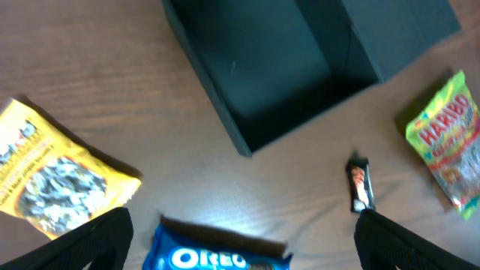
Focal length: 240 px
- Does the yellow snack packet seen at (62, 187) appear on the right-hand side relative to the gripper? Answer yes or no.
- no
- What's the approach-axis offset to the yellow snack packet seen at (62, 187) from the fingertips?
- 5.8 inches
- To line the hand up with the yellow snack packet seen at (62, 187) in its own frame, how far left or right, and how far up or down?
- left: 7.9 inches, down: 3.9 inches
